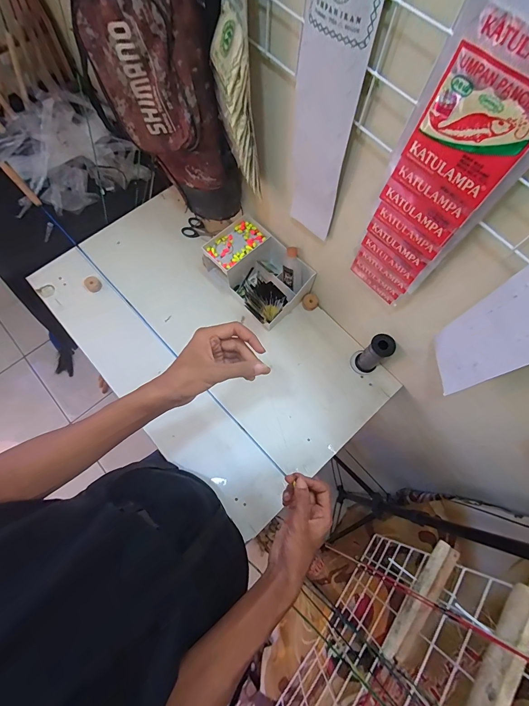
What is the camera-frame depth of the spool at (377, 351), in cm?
71.2
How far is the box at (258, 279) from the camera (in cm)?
78.2
